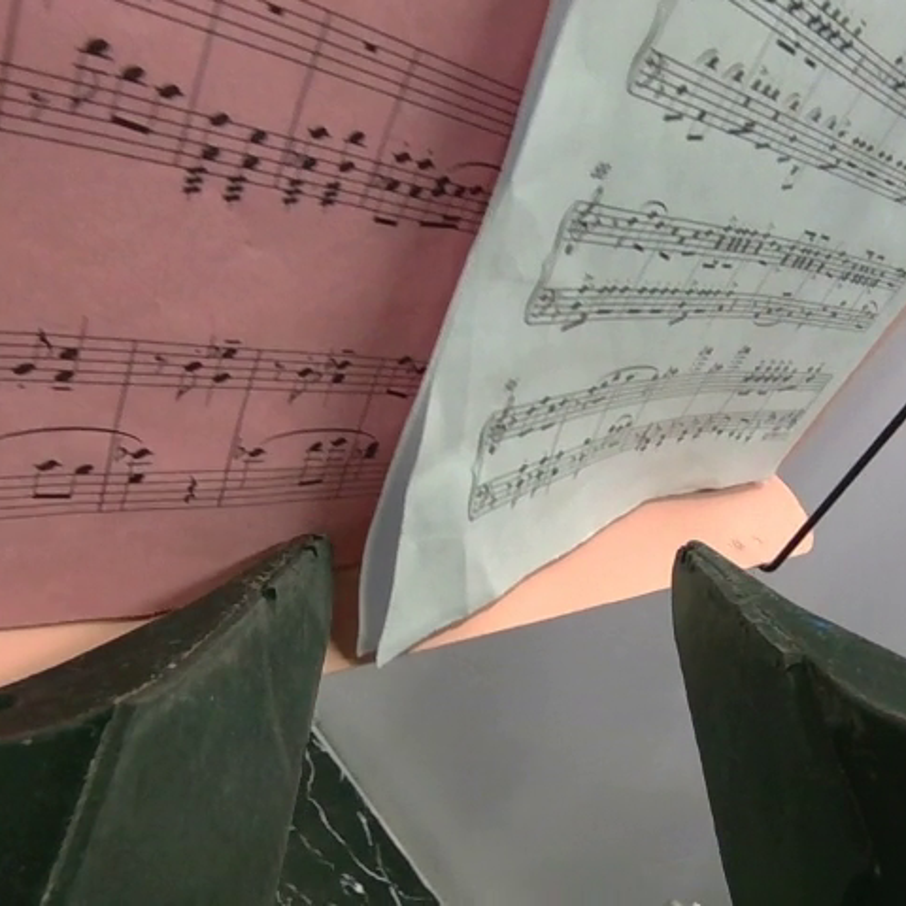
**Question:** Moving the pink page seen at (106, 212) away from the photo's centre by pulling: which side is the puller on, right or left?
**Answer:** Left

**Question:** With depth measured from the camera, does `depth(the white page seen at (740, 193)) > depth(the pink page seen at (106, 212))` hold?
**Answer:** Yes

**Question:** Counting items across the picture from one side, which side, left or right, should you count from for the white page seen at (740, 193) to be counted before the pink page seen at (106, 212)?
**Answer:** Right

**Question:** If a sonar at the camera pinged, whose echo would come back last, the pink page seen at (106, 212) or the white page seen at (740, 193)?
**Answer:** The white page

